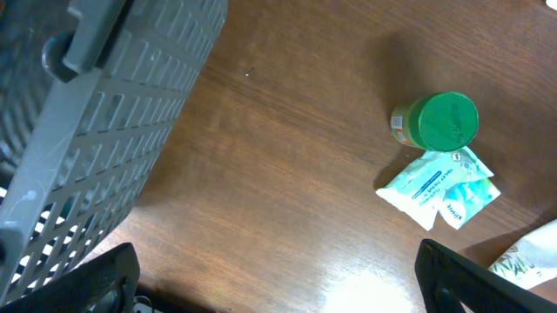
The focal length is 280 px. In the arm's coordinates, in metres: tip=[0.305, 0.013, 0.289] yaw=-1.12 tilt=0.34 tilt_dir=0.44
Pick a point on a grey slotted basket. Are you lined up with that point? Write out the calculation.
Grey slotted basket: pixel (110, 111)
Going straight down, the gripper lands at: (278, 157)
Offset right in the image ≈ -0.108 m
Offset up in the image ≈ 0.052 m
Image right, in the arm's axes = (cos(yaw), sin(yaw)) = (cos(-1.12), sin(-1.12)) = (0.436, -0.900)
Image up, in the arm's axes = (-sin(yaw), cos(yaw)) = (0.900, 0.436)
Move = offset right × image right + offset up × image up = -0.108 × (0.436, -0.900) + 0.052 × (0.900, 0.436) = (0.000, 0.120) m
Target = tip + move = (0.305, 0.013) + (0.000, 0.120) = (0.305, 0.133) m
Distance to move = √(0.000² + 0.120²) = 0.120 m
Lined up (within 0.02 m)? 0.120 ≥ 0.02, so no
